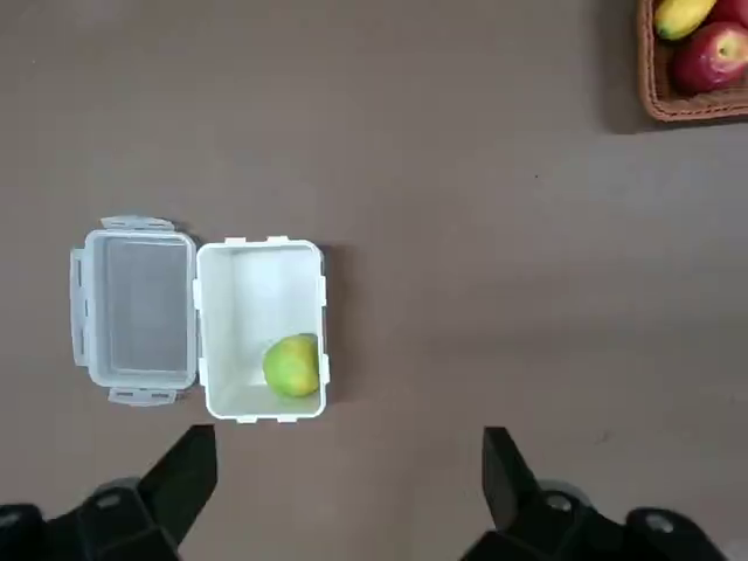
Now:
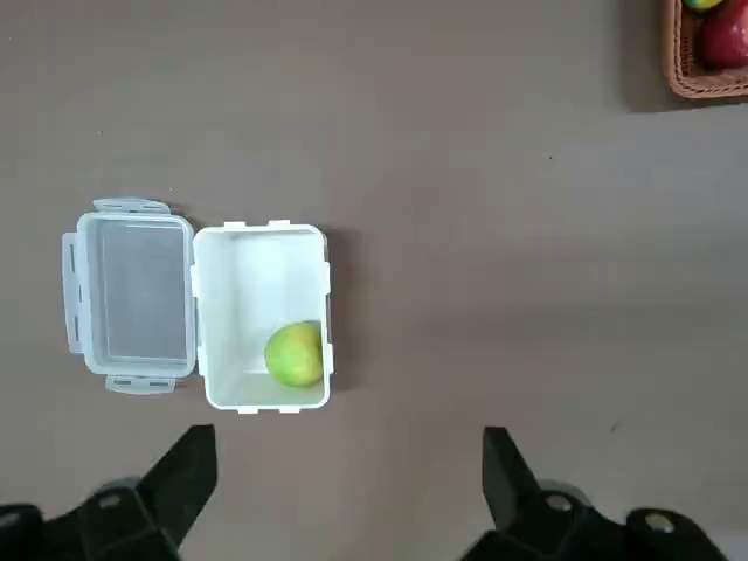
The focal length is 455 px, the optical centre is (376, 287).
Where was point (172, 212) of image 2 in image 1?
[176, 229]
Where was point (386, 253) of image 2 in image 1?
[380, 267]
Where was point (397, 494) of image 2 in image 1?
[393, 503]
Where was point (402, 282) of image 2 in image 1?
[396, 295]
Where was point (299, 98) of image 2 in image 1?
[297, 122]
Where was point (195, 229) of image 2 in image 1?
[198, 245]
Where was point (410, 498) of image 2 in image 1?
[405, 506]
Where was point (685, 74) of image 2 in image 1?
[659, 98]
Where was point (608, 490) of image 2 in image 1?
[598, 497]
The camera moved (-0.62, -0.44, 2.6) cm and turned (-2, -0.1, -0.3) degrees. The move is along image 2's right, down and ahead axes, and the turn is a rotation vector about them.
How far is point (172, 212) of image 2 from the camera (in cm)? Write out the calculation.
In image 1: (176, 229)
Lens distortion: small
Corrected for the turn = (176, 229) rotated by (2, 0.1, 0.3) degrees = (176, 212)
Parallax in x = 176 − 172 = 4 px, too small to triangulate
Depth by eye ≈ 60.8 cm
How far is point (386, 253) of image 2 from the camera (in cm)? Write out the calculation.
In image 1: (380, 267)
Lens distortion: small
Corrected for the turn = (380, 267) rotated by (2, 0.1, 0.3) degrees = (381, 251)
Parallax in x = 381 − 386 = -5 px, too small to triangulate
Depth by eye ≈ 61.7 cm
